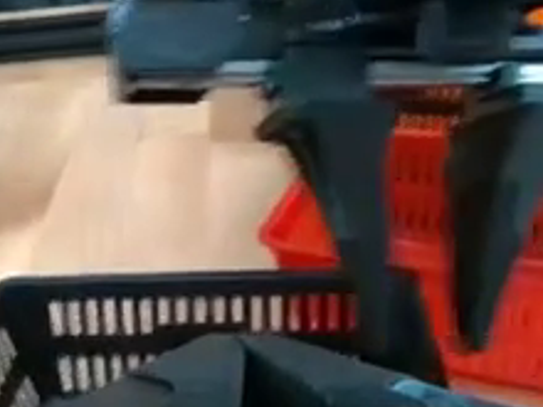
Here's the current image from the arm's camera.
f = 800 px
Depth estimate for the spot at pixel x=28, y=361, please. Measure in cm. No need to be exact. Approximately 29 cm
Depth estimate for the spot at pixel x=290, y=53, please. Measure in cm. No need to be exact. Approximately 23 cm
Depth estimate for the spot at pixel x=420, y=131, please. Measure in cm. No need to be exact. Approximately 37 cm
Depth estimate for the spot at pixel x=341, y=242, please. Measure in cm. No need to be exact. Approximately 24 cm
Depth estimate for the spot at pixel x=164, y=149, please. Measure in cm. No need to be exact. Approximately 50 cm
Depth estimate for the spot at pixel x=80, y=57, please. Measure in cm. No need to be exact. Approximately 67 cm
